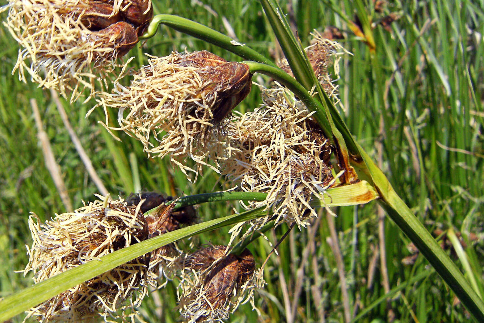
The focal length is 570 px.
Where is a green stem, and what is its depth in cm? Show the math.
Pixel: (204, 35)
Opposite edges: (151, 19), (273, 63)
Size in pixels = √((273 − 151)² + (63 − 19)²) = 130 px
True size ≈ 2.3 cm
Distance = focal length × true size / size in pixels = 570 × 2.3 / 130 = 10.1 cm
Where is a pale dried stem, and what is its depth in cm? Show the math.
Pixel: (50, 158)
Opposite edges: (31, 99), (67, 209)
Size in pixels = √((67 − 31)² + (209 − 99)²) = 116 px
True size ≈ 4.8 cm
Distance = focal length × true size / size in pixels = 570 × 4.8 / 116 = 23.6 cm
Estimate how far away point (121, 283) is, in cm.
11.3
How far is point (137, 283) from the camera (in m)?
0.12
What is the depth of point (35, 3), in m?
0.10
